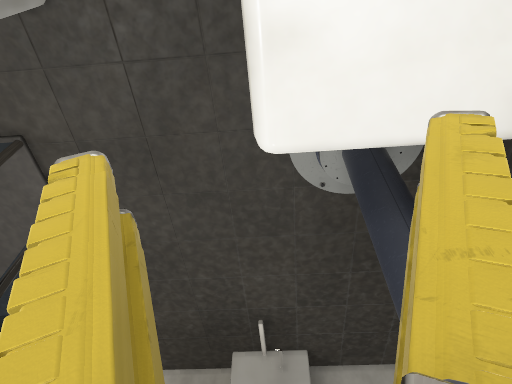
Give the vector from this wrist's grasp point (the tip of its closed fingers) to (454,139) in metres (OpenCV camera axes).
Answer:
(0.058, -0.010, -0.038)

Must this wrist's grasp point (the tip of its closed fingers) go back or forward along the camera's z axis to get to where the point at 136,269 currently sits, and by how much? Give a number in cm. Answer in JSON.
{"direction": "back", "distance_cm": 2.1}

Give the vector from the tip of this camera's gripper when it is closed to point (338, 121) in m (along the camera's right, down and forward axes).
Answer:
(0.103, -0.085, 0.307)

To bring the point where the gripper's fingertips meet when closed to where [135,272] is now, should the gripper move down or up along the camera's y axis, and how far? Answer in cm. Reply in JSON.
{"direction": "down", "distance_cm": 3.5}

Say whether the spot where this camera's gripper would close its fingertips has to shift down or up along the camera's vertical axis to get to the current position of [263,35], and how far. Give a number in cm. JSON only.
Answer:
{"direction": "up", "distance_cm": 17.1}

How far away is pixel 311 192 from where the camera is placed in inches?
62.35

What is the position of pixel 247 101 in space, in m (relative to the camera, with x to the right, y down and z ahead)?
(-0.032, -0.346, 1.329)

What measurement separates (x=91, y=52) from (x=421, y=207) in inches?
54.82

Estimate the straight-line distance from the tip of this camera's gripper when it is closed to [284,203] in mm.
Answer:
1485

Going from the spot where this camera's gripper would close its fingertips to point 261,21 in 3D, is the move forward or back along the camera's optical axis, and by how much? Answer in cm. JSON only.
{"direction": "forward", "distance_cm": 23.9}

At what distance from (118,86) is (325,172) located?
880mm

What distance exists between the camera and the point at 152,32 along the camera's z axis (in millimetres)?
1187

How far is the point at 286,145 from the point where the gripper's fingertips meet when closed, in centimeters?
33.8

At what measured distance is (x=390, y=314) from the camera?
6.996ft

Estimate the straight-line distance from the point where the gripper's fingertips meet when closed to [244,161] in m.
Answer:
1.350

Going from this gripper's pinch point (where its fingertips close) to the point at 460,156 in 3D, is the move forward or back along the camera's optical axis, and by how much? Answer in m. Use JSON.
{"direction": "back", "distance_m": 0.045}

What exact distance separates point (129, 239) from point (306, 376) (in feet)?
7.985

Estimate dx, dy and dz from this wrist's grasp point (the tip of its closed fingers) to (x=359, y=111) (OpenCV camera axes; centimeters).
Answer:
(12.8, -9.6, 29.8)

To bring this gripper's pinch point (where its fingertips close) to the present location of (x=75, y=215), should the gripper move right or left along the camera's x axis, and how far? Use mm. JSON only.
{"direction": "left", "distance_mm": 58}

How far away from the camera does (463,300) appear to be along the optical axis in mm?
65
